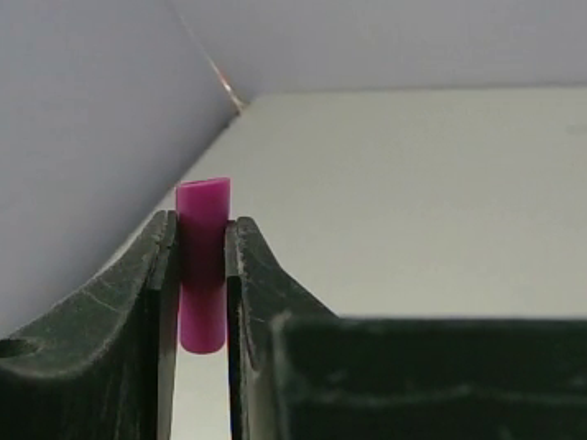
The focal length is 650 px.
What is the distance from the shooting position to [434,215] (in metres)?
0.630

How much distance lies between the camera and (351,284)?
61.5 cm

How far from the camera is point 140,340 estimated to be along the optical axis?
87 millimetres

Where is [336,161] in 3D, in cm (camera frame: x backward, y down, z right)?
(-76.5, -7.0, 4.9)

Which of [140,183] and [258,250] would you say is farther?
[140,183]

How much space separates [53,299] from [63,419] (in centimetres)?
85.2

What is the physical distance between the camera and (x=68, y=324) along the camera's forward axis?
0.271 feet

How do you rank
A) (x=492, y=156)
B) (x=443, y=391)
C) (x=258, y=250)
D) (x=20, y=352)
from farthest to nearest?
(x=492, y=156), (x=258, y=250), (x=20, y=352), (x=443, y=391)

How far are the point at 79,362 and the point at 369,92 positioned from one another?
2.655ft

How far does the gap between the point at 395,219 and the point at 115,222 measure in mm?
426

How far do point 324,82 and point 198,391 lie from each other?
464 mm

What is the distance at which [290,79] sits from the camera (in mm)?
921

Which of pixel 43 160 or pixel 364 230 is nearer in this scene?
pixel 364 230

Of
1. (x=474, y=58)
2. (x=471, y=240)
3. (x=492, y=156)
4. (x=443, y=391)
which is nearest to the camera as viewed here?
(x=443, y=391)

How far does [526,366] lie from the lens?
3.5 cm

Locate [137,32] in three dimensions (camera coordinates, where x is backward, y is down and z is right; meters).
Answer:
(-0.878, -0.266, -0.221)

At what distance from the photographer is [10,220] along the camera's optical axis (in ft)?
2.570

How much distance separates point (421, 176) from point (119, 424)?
0.630m

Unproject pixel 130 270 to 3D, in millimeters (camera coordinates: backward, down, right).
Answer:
(-106, 8, -27)

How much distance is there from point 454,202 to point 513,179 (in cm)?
5.7

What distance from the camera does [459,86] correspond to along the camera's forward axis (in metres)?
0.763

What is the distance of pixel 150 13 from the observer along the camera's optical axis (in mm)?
890

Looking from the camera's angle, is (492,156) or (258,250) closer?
(258,250)
